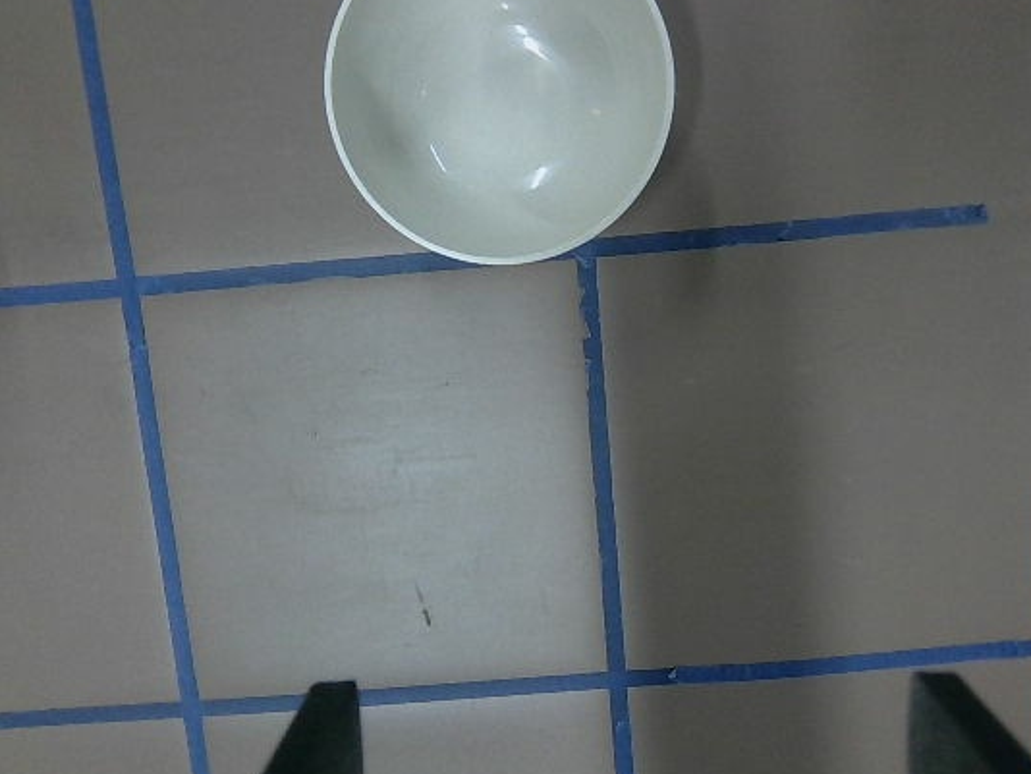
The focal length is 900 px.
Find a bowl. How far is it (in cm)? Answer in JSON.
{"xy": [501, 72], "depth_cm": 44.8}
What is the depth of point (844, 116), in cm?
45.1
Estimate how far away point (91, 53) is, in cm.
45.3
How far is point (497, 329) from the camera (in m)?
0.471
